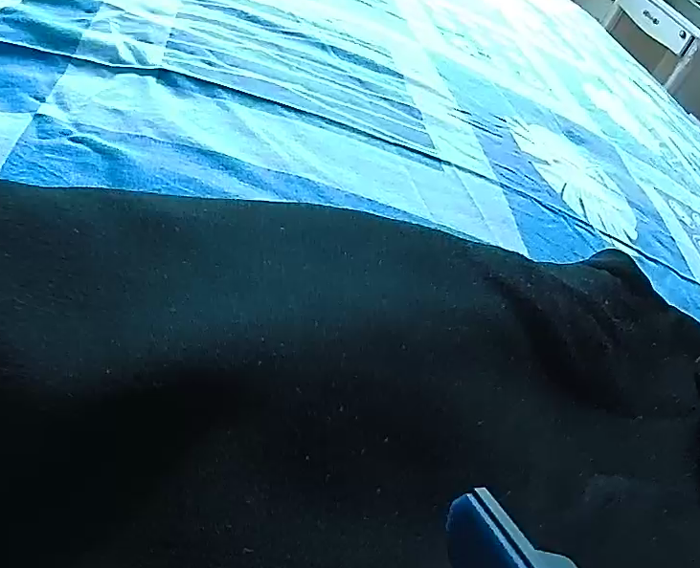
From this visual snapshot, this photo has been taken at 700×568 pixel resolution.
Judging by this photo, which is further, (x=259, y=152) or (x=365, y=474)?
(x=259, y=152)

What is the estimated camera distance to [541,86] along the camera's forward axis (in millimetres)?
549

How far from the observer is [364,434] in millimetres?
127

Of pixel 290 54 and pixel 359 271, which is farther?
pixel 290 54

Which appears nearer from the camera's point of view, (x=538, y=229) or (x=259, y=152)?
(x=259, y=152)

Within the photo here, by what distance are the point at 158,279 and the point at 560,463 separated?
0.127 metres

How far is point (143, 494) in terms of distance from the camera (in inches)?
3.88

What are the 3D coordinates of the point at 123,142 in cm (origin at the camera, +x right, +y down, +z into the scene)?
(-8.0, -5.3, 19.8)

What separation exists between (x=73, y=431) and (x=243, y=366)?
0.121ft

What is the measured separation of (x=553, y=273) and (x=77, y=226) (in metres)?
0.171

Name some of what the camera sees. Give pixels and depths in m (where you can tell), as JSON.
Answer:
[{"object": "white dressing table", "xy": [688, 0]}, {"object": "blue patchwork bedspread", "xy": [113, 0], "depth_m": 0.283}]

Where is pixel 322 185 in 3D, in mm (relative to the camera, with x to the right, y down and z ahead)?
(-10, -39, 232)

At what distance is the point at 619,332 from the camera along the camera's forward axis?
0.228 meters

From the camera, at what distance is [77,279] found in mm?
115

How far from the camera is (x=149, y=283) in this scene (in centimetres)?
12.3

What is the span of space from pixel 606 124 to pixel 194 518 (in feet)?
2.018

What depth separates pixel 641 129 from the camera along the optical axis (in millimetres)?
679

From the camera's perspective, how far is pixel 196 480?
10.4 cm
